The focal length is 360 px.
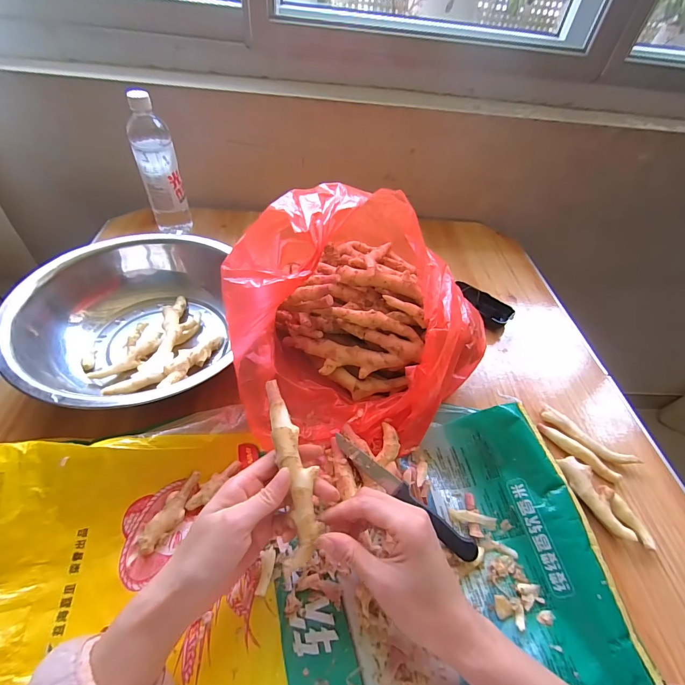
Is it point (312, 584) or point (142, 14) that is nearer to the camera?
point (312, 584)

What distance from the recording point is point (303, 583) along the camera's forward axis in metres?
0.326

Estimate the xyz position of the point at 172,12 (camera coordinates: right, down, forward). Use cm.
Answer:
(-30.9, -60.1, 65.4)

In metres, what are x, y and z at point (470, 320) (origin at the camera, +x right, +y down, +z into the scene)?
(0.163, -0.028, 0.458)

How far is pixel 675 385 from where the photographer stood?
142.0 cm

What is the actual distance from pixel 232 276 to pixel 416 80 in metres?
0.600

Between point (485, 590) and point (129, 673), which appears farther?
point (485, 590)

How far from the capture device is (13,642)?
0.918 ft

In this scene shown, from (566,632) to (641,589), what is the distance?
0.106 m

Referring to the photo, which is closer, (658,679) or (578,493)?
(658,679)

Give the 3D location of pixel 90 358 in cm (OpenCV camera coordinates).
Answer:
(-33.7, 2.2, 48.1)

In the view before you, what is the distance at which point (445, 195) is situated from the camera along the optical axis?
2.577 ft

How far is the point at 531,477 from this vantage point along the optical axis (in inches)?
15.20

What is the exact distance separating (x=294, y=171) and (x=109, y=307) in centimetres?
44.0

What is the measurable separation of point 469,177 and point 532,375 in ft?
1.502

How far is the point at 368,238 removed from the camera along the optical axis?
1.840 feet

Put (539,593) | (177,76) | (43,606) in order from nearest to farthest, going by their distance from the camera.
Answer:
(43,606)
(539,593)
(177,76)

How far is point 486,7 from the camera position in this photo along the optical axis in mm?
883

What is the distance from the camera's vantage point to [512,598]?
0.336 m

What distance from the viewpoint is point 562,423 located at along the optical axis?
46.8 centimetres

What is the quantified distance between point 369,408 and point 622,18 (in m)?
0.787

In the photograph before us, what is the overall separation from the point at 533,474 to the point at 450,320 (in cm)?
18.8

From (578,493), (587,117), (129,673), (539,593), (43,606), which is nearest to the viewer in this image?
(129,673)
